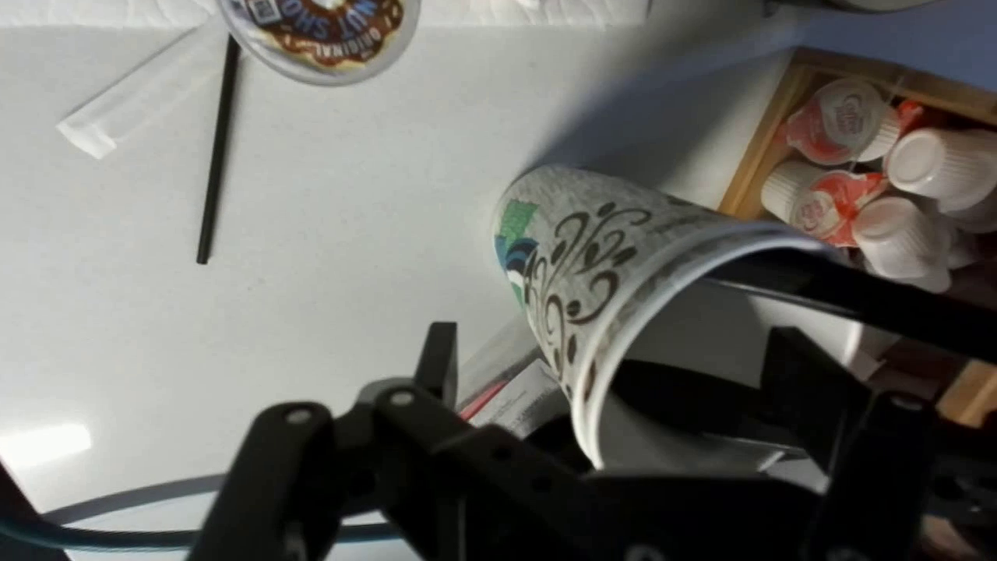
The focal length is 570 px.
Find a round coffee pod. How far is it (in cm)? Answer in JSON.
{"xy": [323, 32], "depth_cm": 15.0}
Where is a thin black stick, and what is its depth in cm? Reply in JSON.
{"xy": [217, 149], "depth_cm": 19.8}
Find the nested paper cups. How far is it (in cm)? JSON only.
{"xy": [568, 257], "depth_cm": 17.5}
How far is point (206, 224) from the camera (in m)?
0.210
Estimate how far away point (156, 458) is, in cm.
25.4
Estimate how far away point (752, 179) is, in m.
0.276
